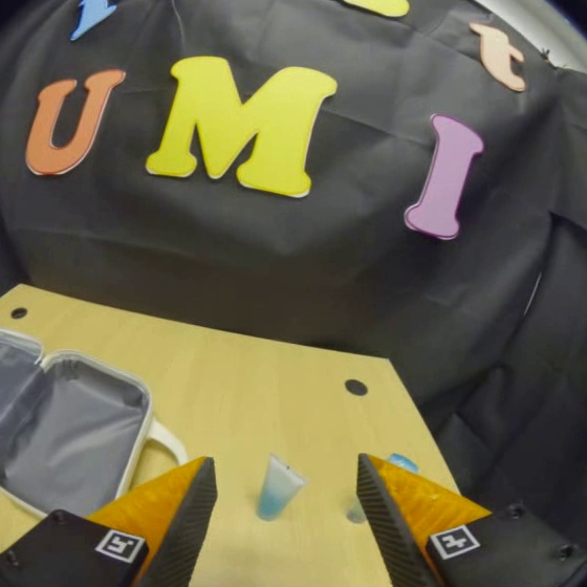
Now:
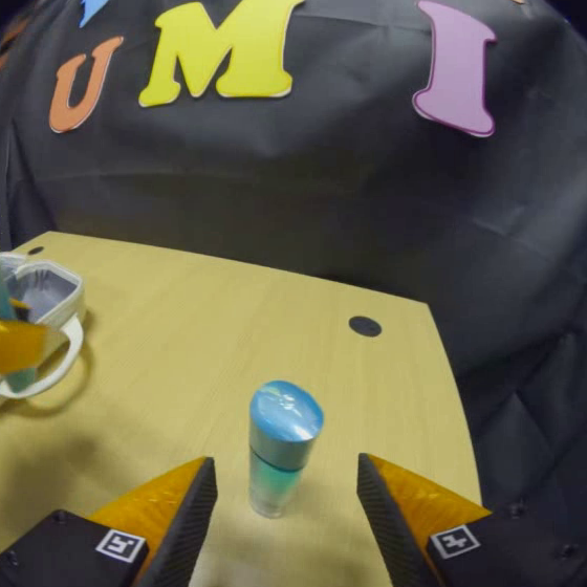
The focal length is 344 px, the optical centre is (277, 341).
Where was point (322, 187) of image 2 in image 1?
[320, 275]
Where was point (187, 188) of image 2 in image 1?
[193, 266]
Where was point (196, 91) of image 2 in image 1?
[214, 173]
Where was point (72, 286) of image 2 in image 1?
[132, 381]
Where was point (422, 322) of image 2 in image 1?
[392, 379]
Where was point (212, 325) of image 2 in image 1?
[254, 403]
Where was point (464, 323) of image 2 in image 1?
[415, 371]
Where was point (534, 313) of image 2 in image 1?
[468, 359]
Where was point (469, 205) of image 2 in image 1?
[428, 288]
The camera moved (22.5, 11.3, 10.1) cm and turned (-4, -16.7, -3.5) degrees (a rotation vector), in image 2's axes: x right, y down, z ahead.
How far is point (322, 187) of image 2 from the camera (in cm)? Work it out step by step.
Same point in image 1: (320, 275)
Lens distortion: too large to triangulate
Estimated depth ≈ 54.9 cm
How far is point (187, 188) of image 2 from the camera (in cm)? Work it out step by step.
Same point in image 1: (193, 266)
Lens distortion: too large to triangulate
Estimated depth ≈ 61.5 cm
